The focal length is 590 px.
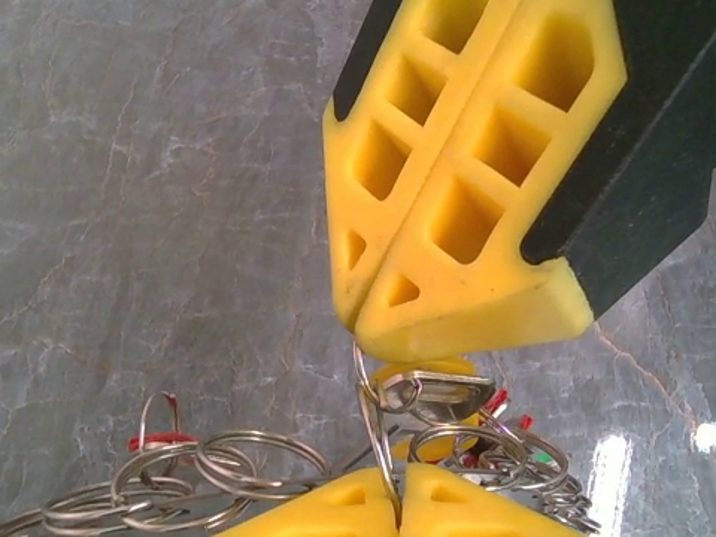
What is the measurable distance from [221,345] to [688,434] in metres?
0.232

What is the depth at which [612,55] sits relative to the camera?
0.229 ft

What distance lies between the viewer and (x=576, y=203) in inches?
2.83

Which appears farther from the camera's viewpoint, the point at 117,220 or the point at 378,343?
the point at 117,220

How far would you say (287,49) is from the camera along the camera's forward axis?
403 millimetres

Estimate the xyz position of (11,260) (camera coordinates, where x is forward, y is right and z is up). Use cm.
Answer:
(30.5, -17.5, 0.4)

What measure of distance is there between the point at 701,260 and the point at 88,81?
38.8cm

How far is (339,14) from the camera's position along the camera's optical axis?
0.427m

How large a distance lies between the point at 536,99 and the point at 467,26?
2.3cm

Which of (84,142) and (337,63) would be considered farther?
(337,63)

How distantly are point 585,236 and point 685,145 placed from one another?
19mm

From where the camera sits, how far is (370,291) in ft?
0.311

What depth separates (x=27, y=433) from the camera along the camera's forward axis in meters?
0.260

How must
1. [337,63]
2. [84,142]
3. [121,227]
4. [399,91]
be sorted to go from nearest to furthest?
[399,91] < [121,227] < [84,142] < [337,63]

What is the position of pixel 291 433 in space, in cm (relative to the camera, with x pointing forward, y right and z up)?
(26.7, -3.0, -7.5)

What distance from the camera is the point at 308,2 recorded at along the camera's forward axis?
432mm

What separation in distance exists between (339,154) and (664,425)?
10.00 inches

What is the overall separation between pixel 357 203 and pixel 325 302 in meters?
0.209

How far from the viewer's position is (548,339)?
96 mm

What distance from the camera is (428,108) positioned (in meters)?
0.099

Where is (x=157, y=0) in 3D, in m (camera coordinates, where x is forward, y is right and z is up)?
(0.421, -0.140, 0.188)

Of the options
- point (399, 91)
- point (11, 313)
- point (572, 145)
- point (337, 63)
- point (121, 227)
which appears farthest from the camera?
point (337, 63)

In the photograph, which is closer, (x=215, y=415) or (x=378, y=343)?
(x=378, y=343)
